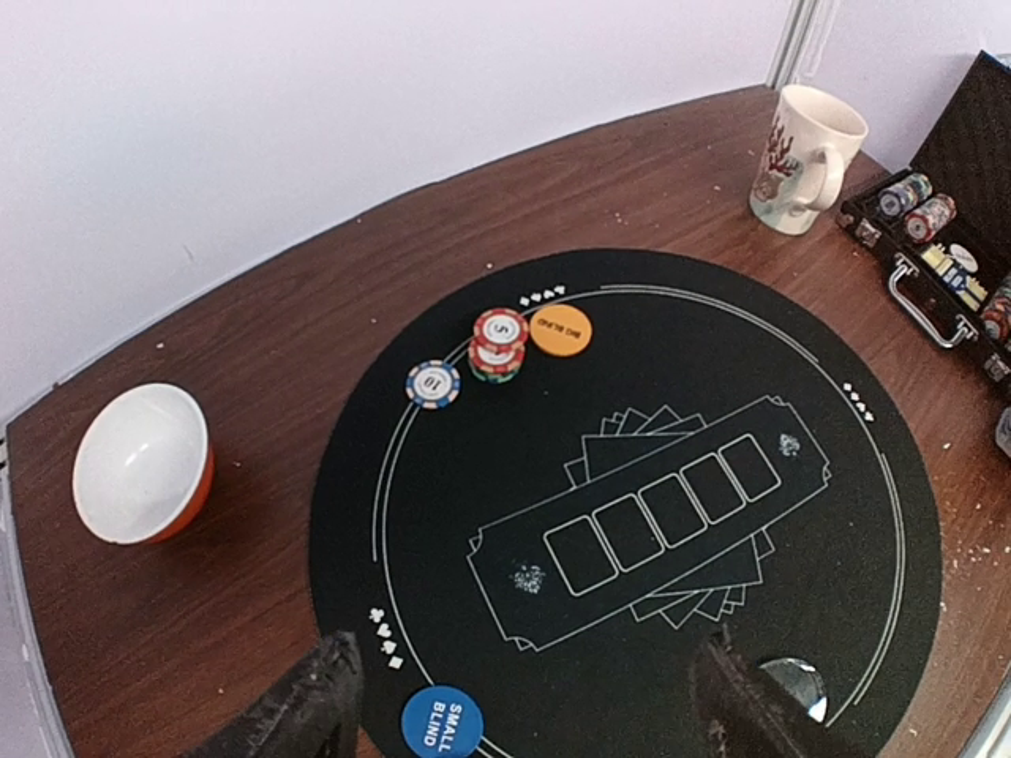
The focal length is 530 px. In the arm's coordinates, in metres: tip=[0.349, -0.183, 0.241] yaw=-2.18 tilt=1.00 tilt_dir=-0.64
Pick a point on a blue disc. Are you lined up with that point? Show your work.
Blue disc: pixel (439, 719)
Going straight down, the gripper lands at: (512, 686)
Error right in the picture ≈ -0.043 m
Error up in the picture ≈ -0.022 m
Picture right, in the arm's axes = (cos(yaw), sin(yaw)) = (cos(-2.18), sin(-2.18)) = (-0.572, -0.820)
Picture up, in the arm's axes = (-sin(yaw), cos(yaw)) = (0.820, -0.572)
Move = error right × picture right + error up × picture up = -0.043 × (-0.572, -0.820) + (-0.022) × (0.820, -0.572) = (0.007, 0.048) m
Target = tip + move = (0.349, -0.183) + (0.007, 0.048) = (0.356, -0.135) m
Distance to move = √(0.007² + 0.048²) = 0.049 m
Lined up (within 0.02 m)? 0.049 ≥ 0.02, so no
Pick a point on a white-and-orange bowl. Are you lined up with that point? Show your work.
White-and-orange bowl: pixel (146, 457)
Going straight down, the gripper lands at: (512, 686)
Error right in the picture ≈ -0.278 m
Error up in the picture ≈ 0.131 m
Picture right, in the arm's axes = (cos(yaw), sin(yaw)) = (cos(-2.18), sin(-2.18)) = (-0.572, -0.820)
Picture up, in the arm's axes = (-sin(yaw), cos(yaw)) = (0.820, -0.572)
Move = error right × picture right + error up × picture up = -0.278 × (-0.572, -0.820) + 0.131 × (0.820, -0.572) = (0.266, 0.153) m
Target = tip + move = (0.349, -0.183) + (0.266, 0.153) = (0.615, -0.030) m
Distance to move = √(0.266² + 0.153²) = 0.307 m
Lined up (within 0.02 m)? 0.307 ≥ 0.02, so no
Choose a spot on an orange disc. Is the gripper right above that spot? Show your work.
Orange disc: pixel (559, 327)
Going straight down, the gripper lands at: (512, 686)
Error right in the picture ≈ 0.034 m
Error up in the picture ≈ 0.260 m
Picture right, in the arm's axes = (cos(yaw), sin(yaw)) = (cos(-2.18), sin(-2.18)) = (-0.572, -0.820)
Picture up, in the arm's axes = (-sin(yaw), cos(yaw)) = (0.820, -0.572)
Move = error right × picture right + error up × picture up = 0.034 × (-0.572, -0.820) + 0.260 × (0.820, -0.572) = (0.194, -0.177) m
Target = tip + move = (0.349, -0.183) + (0.194, -0.177) = (0.543, -0.360) m
Distance to move = √(0.194² + (-0.177)²) = 0.263 m
Lined up (within 0.02 m)? 0.263 ≥ 0.02, so no
